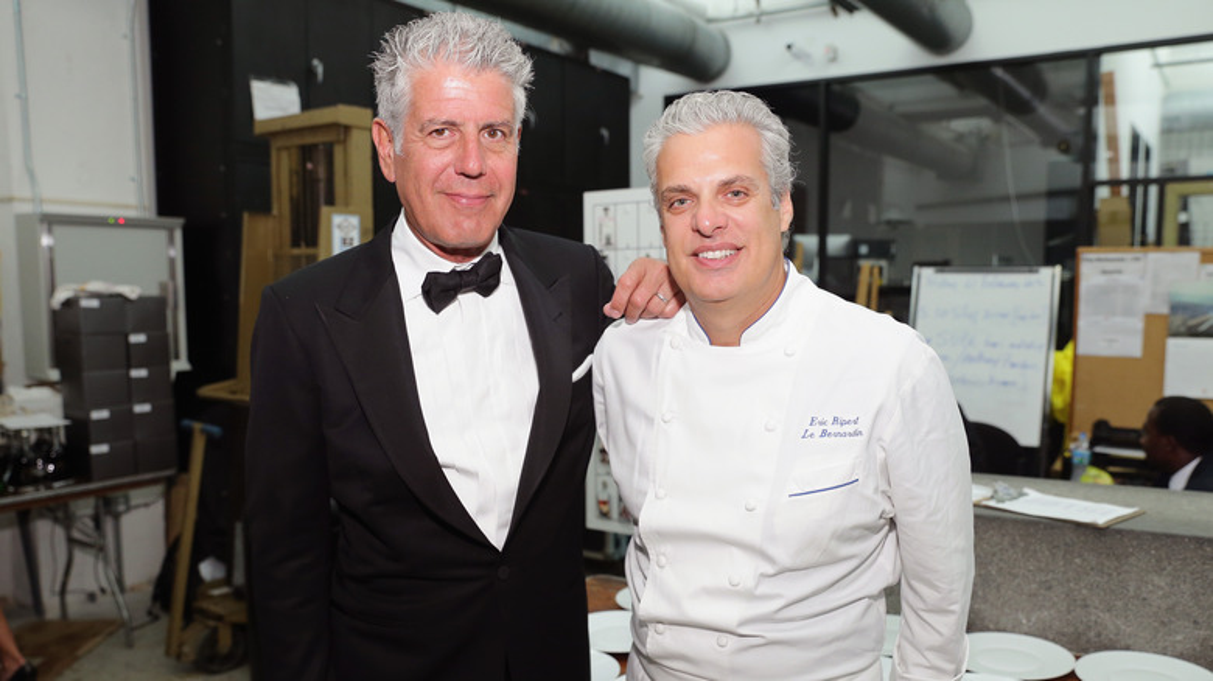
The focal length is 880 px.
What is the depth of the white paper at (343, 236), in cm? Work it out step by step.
Opposite edges: (338, 213), (338, 253)
True size ≈ 14.8 cm
Apparent size = 253 − 213 = 40 px
Distance from the camera = focal length × true size / apparent size = 880 × 14.8 / 40 = 325.6 cm
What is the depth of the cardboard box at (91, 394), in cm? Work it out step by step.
Opposite edges: (62, 395), (129, 386)
True size ≈ 29.3 cm
Apparent size = √((129 − 62)² + (395 − 386)²) = 68 px
Distance from the camera = focal length × true size / apparent size = 880 × 29.3 / 68 = 379.2 cm
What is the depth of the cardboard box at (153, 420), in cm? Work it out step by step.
Opposite edges: (132, 420), (174, 420)
True size ≈ 19.1 cm
Apparent size = 174 − 132 = 42 px
Distance from the camera = focal length × true size / apparent size = 880 × 19.1 / 42 = 400.2 cm
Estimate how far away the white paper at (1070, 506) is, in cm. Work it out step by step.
Opposite edges: (991, 496), (1130, 519)
True size ≈ 31.3 cm
Apparent size = √((1130 − 991)² + (519 − 496)²) = 141 px
Distance from the camera = focal length × true size / apparent size = 880 × 31.3 / 141 = 195.3 cm
